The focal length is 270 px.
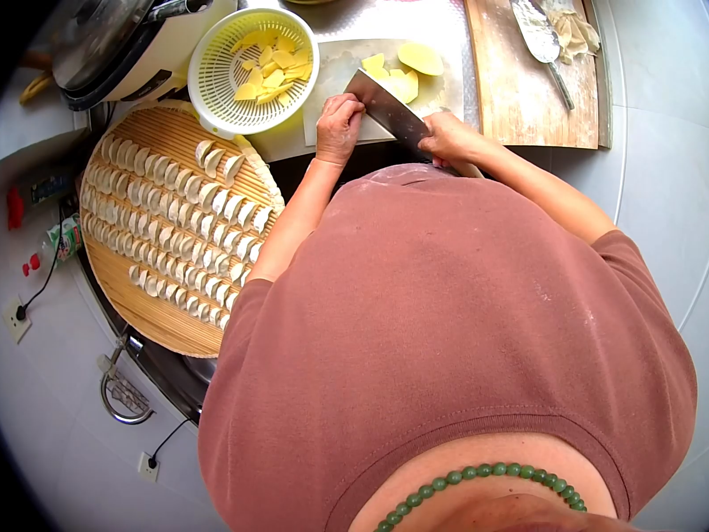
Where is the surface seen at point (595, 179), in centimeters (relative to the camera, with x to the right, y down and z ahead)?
(62.9, -23.3, 48.2)

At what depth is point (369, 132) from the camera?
1.464 feet

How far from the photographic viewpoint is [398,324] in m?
0.165

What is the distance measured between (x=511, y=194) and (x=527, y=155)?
71.0 cm

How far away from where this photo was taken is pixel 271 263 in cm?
34.6

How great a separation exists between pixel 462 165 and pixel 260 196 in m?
0.344

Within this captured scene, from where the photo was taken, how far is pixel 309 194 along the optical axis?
1.304 feet

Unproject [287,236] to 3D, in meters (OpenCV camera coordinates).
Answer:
(-0.092, -0.041, 0.368)

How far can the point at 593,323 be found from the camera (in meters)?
0.121

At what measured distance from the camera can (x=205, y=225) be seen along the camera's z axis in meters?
0.458

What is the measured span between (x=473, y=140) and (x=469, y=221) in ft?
0.608

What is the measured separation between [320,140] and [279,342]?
322mm

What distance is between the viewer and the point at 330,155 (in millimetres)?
402

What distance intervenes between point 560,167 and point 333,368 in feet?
2.853

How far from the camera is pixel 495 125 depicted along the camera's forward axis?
418 mm

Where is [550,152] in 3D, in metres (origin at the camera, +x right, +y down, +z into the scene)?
(0.603, -0.362, 0.636)

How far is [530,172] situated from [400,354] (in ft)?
0.927

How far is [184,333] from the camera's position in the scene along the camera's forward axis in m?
0.595
